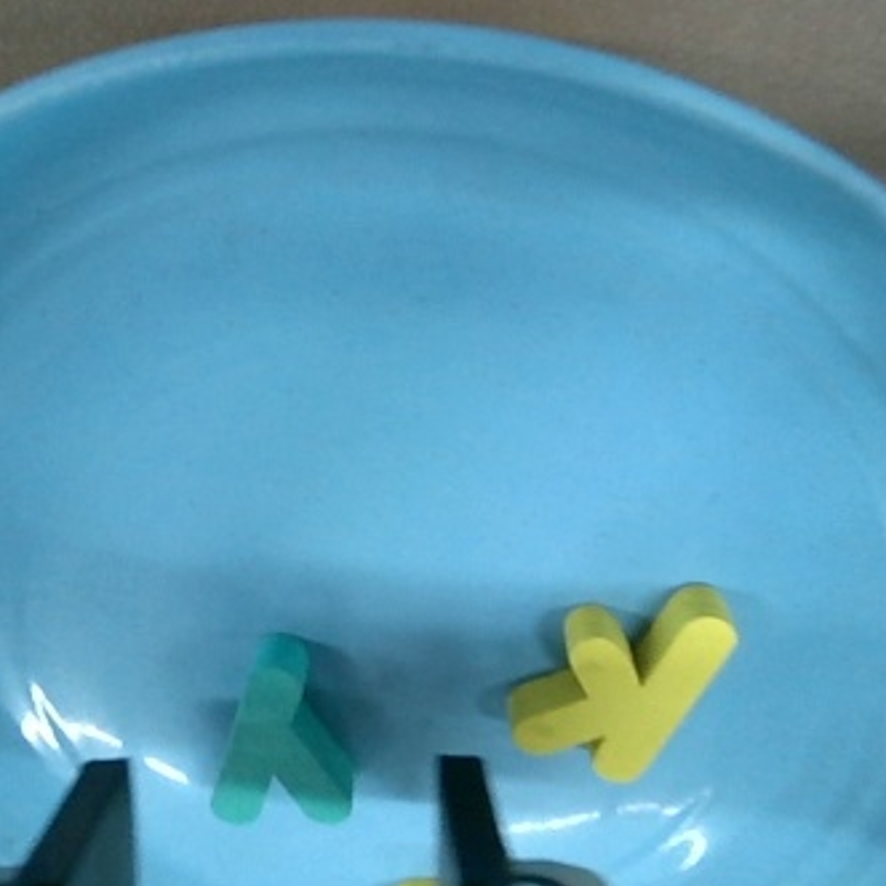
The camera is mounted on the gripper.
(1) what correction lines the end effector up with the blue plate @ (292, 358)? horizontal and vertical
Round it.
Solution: right by 0 centimetres, then up by 7 centimetres
